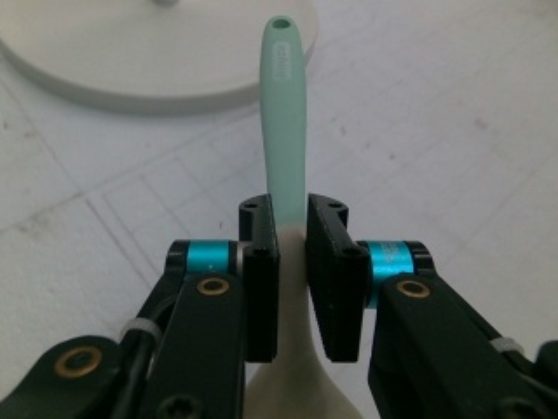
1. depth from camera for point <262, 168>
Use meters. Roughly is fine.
It's 0.19 m away.
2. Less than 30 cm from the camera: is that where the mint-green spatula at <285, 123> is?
yep
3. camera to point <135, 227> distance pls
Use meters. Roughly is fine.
Depth: 0.16 m.
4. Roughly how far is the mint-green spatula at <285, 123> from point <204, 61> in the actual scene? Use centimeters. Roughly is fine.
It's about 12 cm.
